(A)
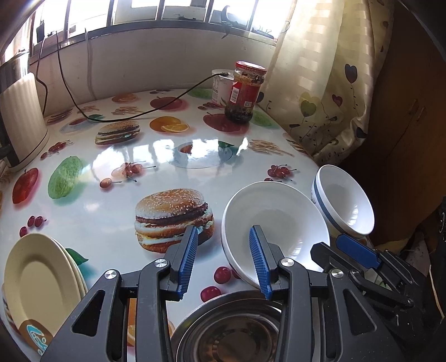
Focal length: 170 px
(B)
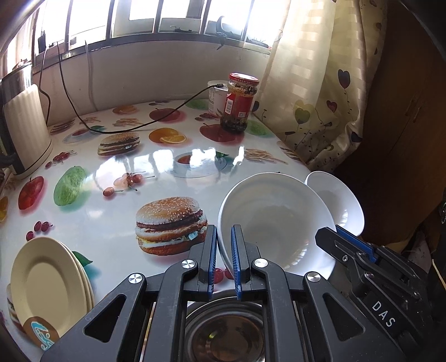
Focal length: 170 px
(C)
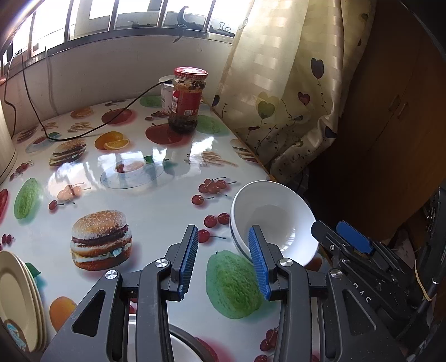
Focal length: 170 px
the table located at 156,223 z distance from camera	21.3 centimeters
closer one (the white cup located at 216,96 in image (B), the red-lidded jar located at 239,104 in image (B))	The red-lidded jar
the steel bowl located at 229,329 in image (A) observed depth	11.3 centimeters
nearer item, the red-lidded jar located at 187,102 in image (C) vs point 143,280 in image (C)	Point 143,280 in image (C)
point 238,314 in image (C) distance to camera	16.1 centimeters
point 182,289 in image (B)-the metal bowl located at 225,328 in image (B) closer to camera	Point 182,289 in image (B)
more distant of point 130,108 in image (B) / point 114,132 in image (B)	Point 130,108 in image (B)
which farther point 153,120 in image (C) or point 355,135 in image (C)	Point 355,135 in image (C)
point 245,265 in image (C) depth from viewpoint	20.5 centimeters
